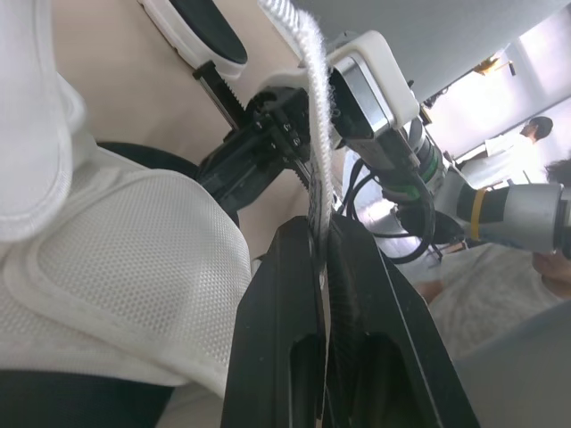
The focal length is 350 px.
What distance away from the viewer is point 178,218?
130 millimetres

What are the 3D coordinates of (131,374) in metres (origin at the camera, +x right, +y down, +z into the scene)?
(-0.040, 0.041, 0.088)

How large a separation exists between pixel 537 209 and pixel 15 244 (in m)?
0.379

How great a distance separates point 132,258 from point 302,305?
64mm

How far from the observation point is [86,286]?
0.090m

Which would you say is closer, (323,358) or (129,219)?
(323,358)

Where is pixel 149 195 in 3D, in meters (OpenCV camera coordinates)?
(-0.052, -0.006, 0.130)

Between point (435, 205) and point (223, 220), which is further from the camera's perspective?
point (435, 205)

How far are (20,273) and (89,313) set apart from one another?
1.9 centimetres

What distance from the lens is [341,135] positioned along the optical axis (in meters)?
0.192

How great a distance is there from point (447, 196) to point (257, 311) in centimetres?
34.1

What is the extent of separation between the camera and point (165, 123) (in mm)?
253

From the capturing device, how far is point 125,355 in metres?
0.089

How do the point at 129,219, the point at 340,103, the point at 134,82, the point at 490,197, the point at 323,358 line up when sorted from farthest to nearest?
the point at 490,197
the point at 134,82
the point at 340,103
the point at 129,219
the point at 323,358

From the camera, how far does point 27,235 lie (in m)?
0.084

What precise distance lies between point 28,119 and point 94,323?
55 millimetres

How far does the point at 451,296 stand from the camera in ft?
3.026

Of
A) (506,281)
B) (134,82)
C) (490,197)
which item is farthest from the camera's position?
(506,281)

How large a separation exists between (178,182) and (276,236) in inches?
3.14

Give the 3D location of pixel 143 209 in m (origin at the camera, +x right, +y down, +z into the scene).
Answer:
(-0.051, 0.000, 0.122)

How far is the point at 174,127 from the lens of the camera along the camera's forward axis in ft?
0.852

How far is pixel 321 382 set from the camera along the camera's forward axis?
0.062 m

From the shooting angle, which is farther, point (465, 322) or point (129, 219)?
point (465, 322)
